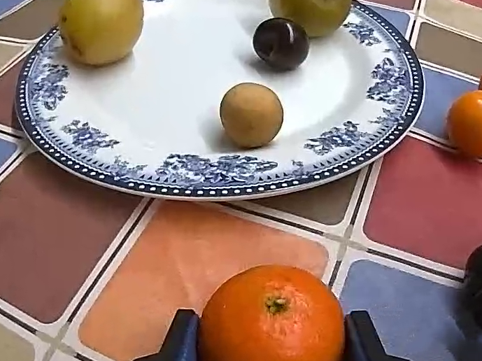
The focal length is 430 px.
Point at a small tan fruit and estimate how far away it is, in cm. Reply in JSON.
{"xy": [250, 111], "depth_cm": 16.6}
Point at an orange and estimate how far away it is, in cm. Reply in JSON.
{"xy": [270, 329], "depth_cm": 10.0}
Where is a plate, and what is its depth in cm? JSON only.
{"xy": [134, 124], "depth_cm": 18.4}
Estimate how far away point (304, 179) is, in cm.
15.6
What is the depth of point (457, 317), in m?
0.14
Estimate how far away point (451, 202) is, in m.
0.17
